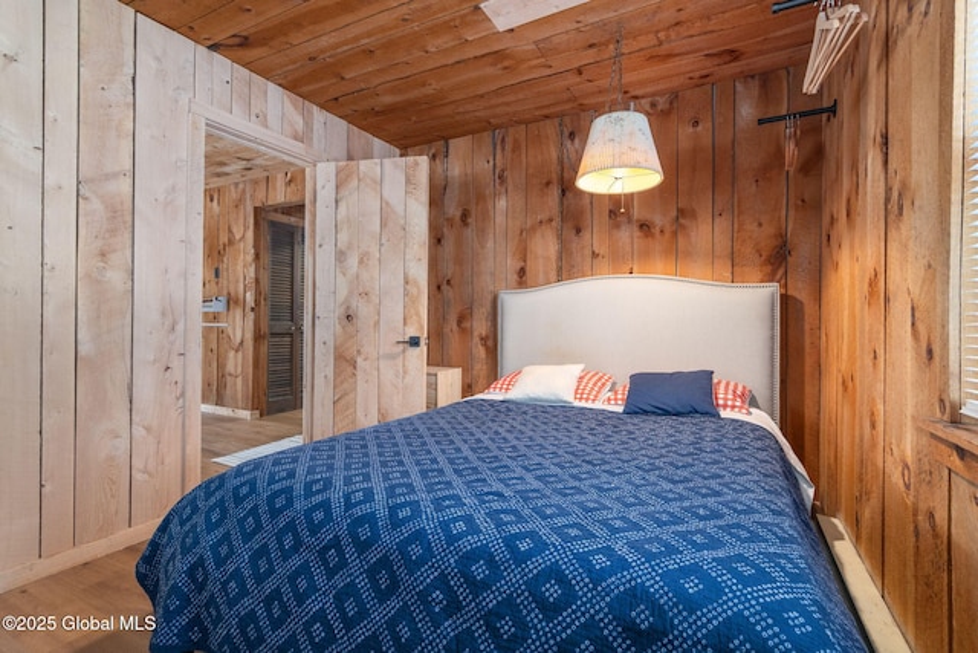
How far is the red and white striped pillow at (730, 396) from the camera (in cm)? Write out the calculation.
Edge pixels: (713, 396), (751, 396)
True size: about 18.9 cm
Size in pixels = 751 - 713 = 38 px
Focal length: about 470 px
Distance from the camera = focal length * true size / size in pixels = 470 * 18.9 / 38 = 233.8 cm
